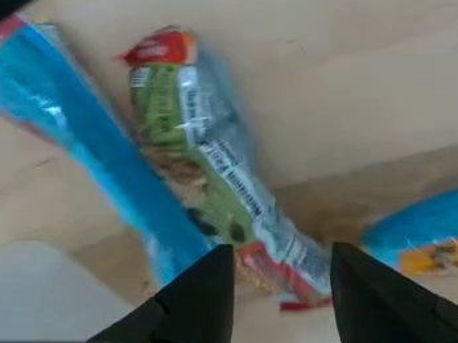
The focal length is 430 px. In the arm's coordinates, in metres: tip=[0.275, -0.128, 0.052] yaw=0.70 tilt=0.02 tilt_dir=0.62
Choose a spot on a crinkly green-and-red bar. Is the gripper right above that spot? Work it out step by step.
Crinkly green-and-red bar: pixel (211, 174)
Where the gripper would land: (273, 199)
Offset right in the image ≈ -0.022 m
Offset up in the image ≈ 0.009 m
Image right, in the arm's axes = (cos(yaw), sin(yaw)) = (cos(0.70), sin(0.70)) = (0.765, 0.644)
Image up, in the arm's axes = (-sin(yaw), cos(yaw)) = (-0.644, 0.765)
Move = offset right × image right + offset up × image up = -0.022 × (0.765, 0.644) + 0.009 × (-0.644, 0.765) = (-0.023, -0.007) m
Goal = tip + move = (0.275, -0.128) + (-0.023, -0.007) = (0.252, -0.135) m
Length of the move = √((-0.023)² + (-0.007)²) = 0.024 m
Lined up (within 0.02 m)? 0.024 ≥ 0.02, so no
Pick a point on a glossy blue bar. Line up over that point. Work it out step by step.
Glossy blue bar: pixel (79, 147)
Where the gripper would land: (273, 199)
Offset right in the image ≈ -0.066 m
Offset up in the image ≈ 0.020 m
Image right, in the arm's axes = (cos(yaw), sin(yaw)) = (cos(0.70), sin(0.70)) = (0.765, 0.644)
Image up, in the arm's axes = (-sin(yaw), cos(yaw)) = (-0.644, 0.765)
Move = offset right × image right + offset up × image up = -0.066 × (0.765, 0.644) + 0.020 × (-0.644, 0.765) = (-0.063, -0.027) m
Goal = tip + move = (0.275, -0.128) + (-0.063, -0.027) = (0.212, -0.155) m
Length of the move = √((-0.063)² + (-0.027)²) = 0.069 m
Lined up before the move (within 0.02 m)? 0.069 ≥ 0.02, so no
